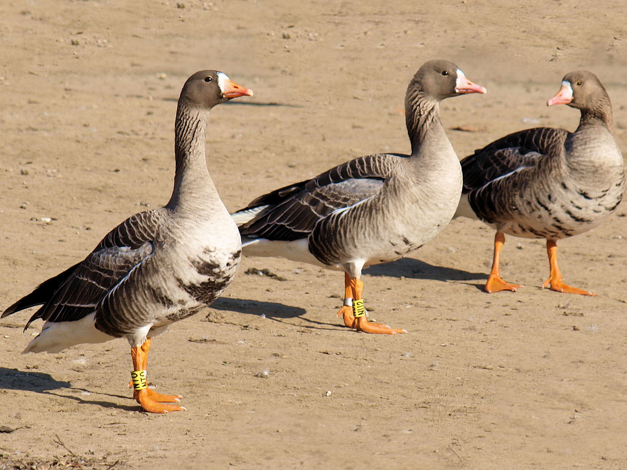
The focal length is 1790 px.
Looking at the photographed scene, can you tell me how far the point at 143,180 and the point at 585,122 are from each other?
868 centimetres

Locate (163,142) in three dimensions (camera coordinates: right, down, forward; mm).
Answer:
(-2497, -1533, 29915)

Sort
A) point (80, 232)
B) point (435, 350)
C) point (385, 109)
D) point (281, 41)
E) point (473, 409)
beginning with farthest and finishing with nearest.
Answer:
point (281, 41) → point (385, 109) → point (80, 232) → point (435, 350) → point (473, 409)

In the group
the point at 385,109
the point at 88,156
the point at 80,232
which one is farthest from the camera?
the point at 385,109

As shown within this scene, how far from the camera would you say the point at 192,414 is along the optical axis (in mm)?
12830

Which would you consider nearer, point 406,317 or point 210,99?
point 210,99

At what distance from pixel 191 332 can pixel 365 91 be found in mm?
20393

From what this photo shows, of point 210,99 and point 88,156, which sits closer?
point 210,99

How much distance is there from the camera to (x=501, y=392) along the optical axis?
14.1 meters

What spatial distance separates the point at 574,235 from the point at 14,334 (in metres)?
7.87

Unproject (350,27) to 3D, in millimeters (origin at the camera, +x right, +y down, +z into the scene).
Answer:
(870, -4915, 42366)

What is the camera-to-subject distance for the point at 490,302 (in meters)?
19.4

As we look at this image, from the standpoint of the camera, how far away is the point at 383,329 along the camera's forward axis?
17.1 meters

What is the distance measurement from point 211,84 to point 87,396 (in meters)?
2.52

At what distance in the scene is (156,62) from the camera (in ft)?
127

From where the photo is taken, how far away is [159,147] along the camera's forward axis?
29.4m

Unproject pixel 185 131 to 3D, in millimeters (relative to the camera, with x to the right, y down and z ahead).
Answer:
(-953, -774, 13395)

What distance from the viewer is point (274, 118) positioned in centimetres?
3315

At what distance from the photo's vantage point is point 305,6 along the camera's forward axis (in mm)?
44081

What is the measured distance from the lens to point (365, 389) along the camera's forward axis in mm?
14072

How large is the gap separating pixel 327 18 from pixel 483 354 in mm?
27702

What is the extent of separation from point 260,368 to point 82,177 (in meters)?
12.0

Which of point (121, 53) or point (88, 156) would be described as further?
point (121, 53)
